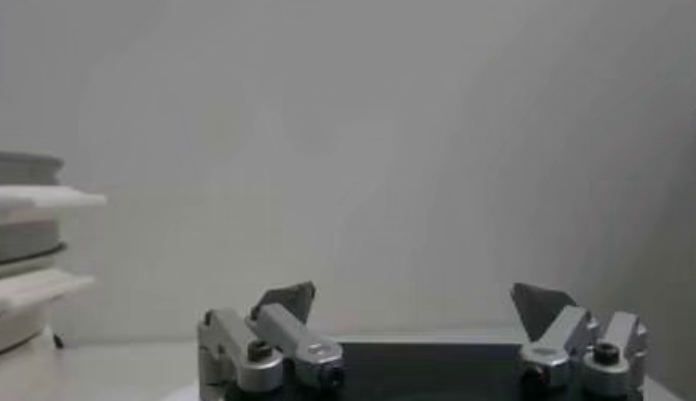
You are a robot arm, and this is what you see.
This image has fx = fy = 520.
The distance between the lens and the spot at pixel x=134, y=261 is 69.5 cm.
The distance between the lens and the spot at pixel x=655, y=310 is 74.9 cm.
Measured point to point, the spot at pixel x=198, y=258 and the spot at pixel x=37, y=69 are 31.2 cm apart.
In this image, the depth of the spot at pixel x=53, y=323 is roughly 69.6 cm.
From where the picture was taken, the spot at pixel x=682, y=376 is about 75.9 cm away.
